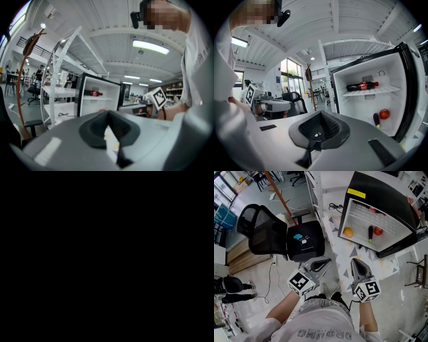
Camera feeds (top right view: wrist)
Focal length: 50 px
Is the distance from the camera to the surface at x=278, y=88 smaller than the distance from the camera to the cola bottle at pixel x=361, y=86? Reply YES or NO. NO
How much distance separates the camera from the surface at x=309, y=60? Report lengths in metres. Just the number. 6.018
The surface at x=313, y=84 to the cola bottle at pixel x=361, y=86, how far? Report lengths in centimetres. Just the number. 616.8
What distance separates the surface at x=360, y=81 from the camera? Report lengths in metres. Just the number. 0.361
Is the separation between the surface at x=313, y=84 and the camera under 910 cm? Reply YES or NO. YES
